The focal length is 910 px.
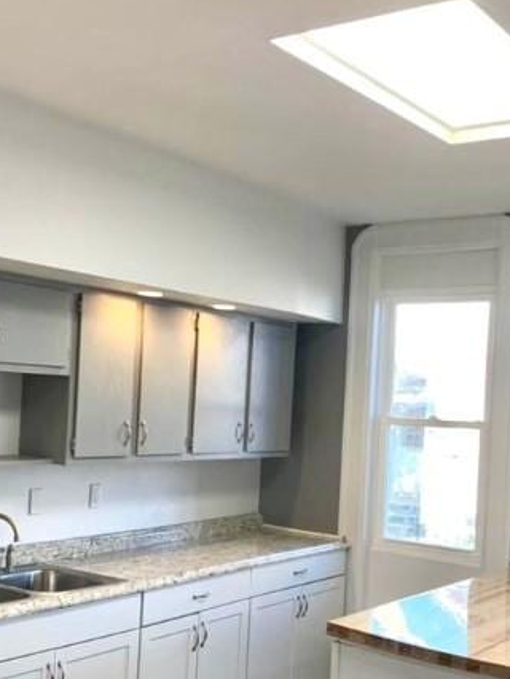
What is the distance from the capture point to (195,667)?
12.1 ft

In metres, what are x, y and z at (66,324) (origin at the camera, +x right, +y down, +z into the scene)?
(-0.73, -0.05, 3.54)

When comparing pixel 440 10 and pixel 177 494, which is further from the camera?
pixel 177 494

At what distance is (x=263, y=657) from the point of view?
410cm

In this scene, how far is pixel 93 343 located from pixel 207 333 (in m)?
0.74

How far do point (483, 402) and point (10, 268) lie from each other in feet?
7.88

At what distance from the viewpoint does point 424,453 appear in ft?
15.3

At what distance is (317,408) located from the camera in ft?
16.3

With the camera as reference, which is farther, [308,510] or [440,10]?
[308,510]

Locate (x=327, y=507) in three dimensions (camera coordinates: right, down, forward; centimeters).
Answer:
(39, 92, 486)

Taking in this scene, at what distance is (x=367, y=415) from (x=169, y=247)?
1.65 meters

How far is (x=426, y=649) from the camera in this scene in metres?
2.54

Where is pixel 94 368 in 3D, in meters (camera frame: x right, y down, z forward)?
(-0.64, 0.12, 3.66)

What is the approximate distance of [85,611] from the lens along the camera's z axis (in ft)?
10.5

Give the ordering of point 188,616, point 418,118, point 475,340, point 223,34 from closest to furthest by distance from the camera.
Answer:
1. point 223,34
2. point 418,118
3. point 188,616
4. point 475,340

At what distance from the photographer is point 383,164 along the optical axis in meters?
3.65

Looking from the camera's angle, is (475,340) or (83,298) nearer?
(83,298)

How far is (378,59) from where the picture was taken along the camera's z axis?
9.18 ft

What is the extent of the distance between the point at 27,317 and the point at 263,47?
142cm

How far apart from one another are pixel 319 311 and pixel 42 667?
2353 mm

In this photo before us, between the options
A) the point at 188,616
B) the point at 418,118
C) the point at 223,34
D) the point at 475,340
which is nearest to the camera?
the point at 223,34

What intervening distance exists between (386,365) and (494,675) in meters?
2.51

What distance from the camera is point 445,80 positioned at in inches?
120
